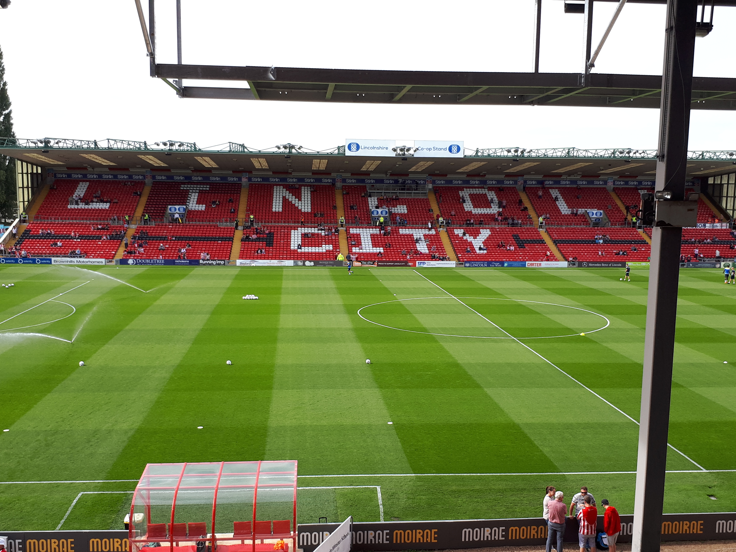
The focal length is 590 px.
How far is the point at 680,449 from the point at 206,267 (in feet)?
141

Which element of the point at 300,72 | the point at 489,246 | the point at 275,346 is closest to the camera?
the point at 300,72

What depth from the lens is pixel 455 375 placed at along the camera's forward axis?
21.0 m

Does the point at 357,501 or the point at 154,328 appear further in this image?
the point at 154,328

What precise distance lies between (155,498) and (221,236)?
163 feet

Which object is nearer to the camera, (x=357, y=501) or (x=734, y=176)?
(x=357, y=501)

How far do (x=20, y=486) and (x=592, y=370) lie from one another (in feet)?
59.7

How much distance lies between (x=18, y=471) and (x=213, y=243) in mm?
44038

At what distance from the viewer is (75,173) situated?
63.1 metres

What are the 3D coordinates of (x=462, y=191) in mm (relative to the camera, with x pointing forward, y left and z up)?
(67337, -10833, 9584)

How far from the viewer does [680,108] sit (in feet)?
21.0

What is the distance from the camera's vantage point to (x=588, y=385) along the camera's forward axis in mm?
20056

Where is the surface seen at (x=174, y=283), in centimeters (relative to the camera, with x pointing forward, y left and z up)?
(4125, 1338, -52)

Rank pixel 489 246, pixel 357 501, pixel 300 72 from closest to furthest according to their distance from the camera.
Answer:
pixel 300 72, pixel 357 501, pixel 489 246

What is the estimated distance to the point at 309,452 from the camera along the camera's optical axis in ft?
48.4

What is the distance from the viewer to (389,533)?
1087cm

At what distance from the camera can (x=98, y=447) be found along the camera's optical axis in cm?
1491

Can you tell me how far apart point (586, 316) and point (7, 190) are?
64.0m

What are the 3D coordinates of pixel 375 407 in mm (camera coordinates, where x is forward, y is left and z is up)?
(17874, -233, -3955)

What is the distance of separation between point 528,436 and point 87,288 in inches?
1270

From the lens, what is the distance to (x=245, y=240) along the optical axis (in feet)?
189

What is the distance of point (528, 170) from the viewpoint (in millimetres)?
64044

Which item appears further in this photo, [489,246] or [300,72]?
[489,246]
